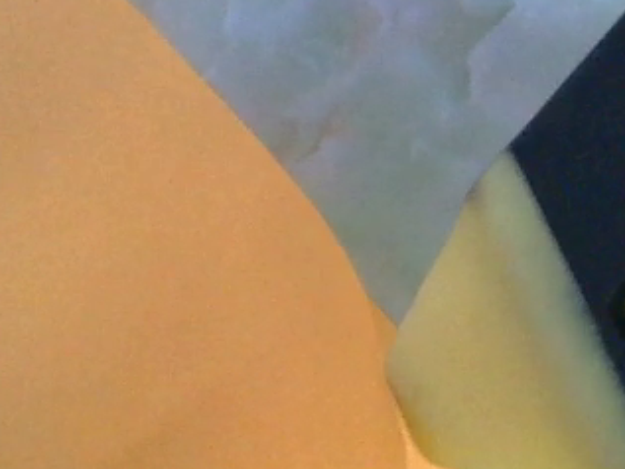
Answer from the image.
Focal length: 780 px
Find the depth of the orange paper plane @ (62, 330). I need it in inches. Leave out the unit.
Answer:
5.3
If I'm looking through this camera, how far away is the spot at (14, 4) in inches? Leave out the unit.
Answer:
5.9
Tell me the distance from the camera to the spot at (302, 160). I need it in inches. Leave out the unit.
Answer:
6.0
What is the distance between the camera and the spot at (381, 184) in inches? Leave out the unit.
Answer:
6.1
